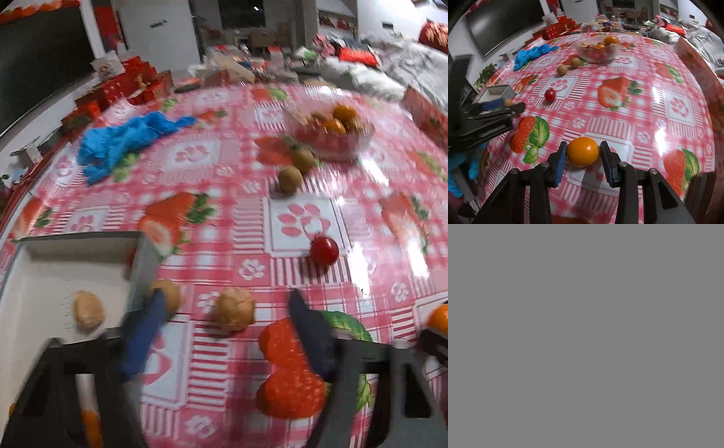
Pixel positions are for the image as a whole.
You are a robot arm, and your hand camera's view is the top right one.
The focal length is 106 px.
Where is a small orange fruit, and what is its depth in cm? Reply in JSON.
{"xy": [583, 152], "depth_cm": 10.0}
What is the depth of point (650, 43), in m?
0.297
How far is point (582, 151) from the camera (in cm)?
10.0
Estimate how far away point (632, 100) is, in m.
0.163
